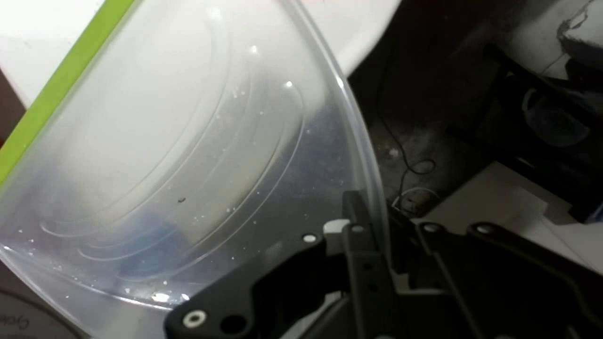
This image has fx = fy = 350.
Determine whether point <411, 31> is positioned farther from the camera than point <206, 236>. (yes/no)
yes

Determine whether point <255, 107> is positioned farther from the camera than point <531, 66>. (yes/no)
no

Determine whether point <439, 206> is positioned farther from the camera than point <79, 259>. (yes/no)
yes

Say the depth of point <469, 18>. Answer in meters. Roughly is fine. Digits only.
1.2

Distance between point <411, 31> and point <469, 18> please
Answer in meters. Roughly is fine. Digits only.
0.2

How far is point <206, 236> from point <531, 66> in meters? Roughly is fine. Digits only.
1.6

